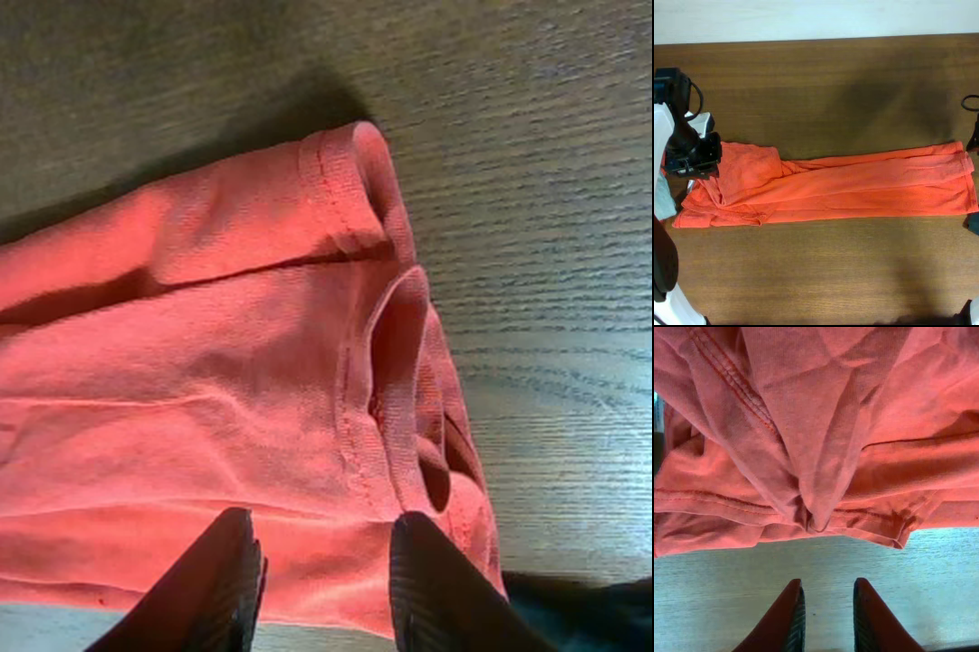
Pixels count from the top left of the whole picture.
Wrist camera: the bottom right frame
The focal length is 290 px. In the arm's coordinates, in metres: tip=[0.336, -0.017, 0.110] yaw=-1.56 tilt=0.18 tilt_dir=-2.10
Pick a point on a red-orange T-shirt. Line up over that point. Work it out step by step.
Red-orange T-shirt: pixel (904, 435)
Spot straight below the gripper: (810, 488)
Error right in the picture ~ 0.066 m
Error up in the picture ~ 0.009 m
Picture right, in the arm's axes = (cos(yaw), sin(yaw)) = (cos(-1.56), sin(-1.56)) = (0.011, -1.000)
Picture up, in the arm's axes = (-sin(yaw), cos(yaw)) = (1.000, 0.011)
Move = error right * picture right + error up * picture up = 0.066 * (0.011, -1.000) + 0.009 * (1.000, 0.011) = (0.010, -0.066) m
Target = tip + move = (0.336, -0.017) + (0.010, -0.066) = (0.346, -0.083) m
Length of the move = sqrt(0.010**2 + (-0.066)**2) = 0.067 m
Already lined up (within 0.02 m)? 0.067 >= 0.02, so no
